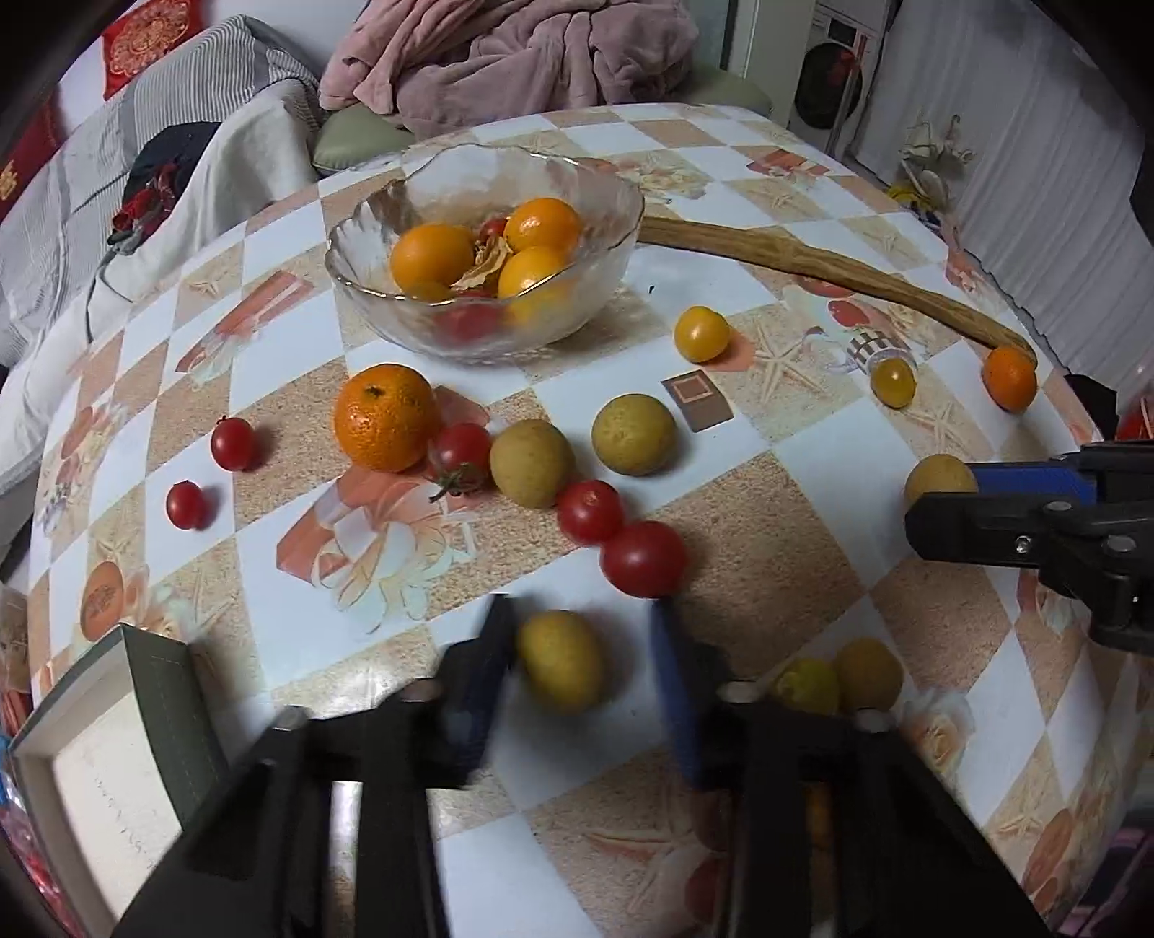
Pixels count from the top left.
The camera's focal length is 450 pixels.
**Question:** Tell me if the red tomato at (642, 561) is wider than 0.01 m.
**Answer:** Yes

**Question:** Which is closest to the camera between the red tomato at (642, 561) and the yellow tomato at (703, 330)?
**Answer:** red tomato

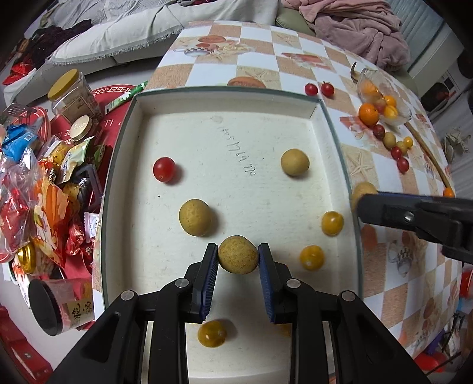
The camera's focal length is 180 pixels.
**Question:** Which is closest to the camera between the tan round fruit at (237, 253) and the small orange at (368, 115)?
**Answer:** tan round fruit

